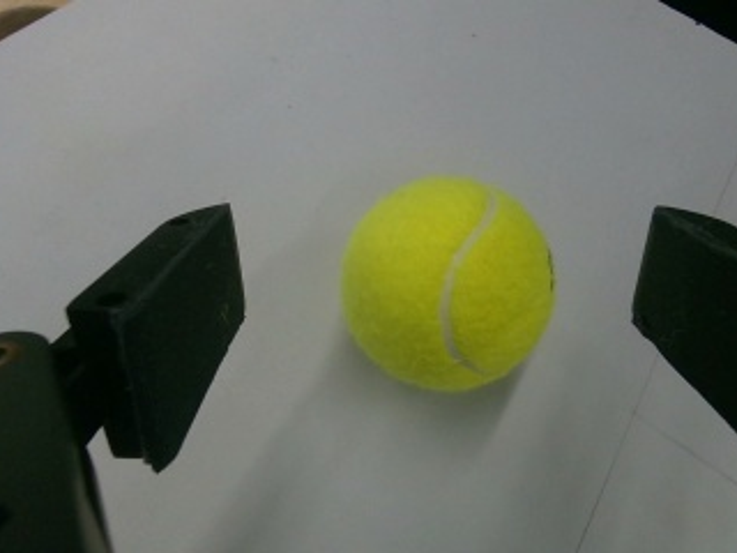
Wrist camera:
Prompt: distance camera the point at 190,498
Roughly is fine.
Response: 6 inches.

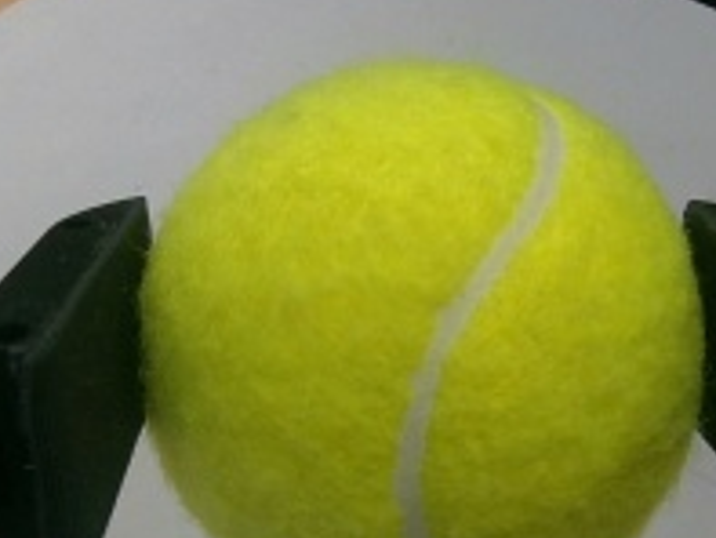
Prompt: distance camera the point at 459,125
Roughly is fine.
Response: 3 inches.

